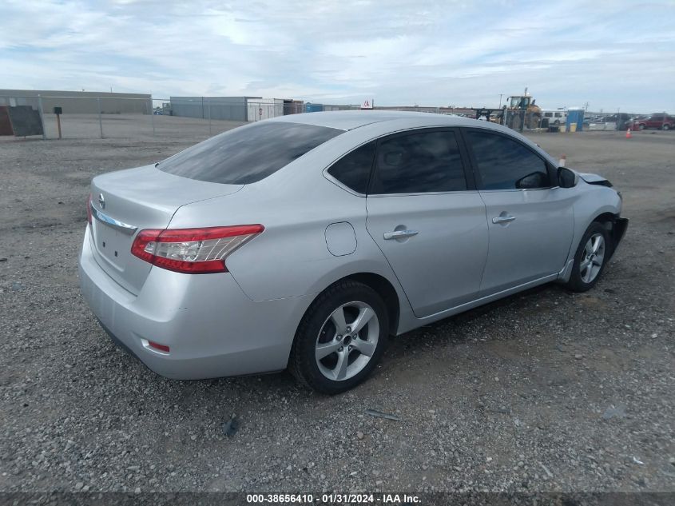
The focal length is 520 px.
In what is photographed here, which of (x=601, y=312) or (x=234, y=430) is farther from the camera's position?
(x=601, y=312)

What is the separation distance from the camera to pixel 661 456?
2.78 m

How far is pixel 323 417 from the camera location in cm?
307

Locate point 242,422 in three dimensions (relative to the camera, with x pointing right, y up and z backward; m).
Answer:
(-0.55, -0.98, -3.02)

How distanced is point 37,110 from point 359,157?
20.3 meters

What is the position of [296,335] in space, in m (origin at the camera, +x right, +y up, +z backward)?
(-0.23, -0.46, -2.94)

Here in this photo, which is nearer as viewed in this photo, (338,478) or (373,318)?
(338,478)

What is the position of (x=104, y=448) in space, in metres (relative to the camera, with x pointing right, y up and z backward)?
(-1.23, -1.03, -2.75)

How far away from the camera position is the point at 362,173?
3.22 m

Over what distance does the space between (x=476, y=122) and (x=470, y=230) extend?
921mm

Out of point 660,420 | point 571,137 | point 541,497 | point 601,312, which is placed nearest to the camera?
point 541,497

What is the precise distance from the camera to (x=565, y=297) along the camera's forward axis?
4949 mm

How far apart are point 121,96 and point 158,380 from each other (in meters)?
57.5

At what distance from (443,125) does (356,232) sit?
1.27m

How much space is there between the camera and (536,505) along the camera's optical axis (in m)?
2.45

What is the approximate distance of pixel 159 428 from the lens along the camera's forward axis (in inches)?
115

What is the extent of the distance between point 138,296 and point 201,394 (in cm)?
87

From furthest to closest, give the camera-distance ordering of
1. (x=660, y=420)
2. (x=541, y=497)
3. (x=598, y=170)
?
(x=598, y=170), (x=660, y=420), (x=541, y=497)

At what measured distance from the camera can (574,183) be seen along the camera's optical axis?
4418 millimetres

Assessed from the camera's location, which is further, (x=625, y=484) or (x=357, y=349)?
(x=357, y=349)

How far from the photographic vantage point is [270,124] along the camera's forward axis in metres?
3.88

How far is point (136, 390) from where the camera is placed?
3275mm

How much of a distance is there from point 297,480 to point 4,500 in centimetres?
134
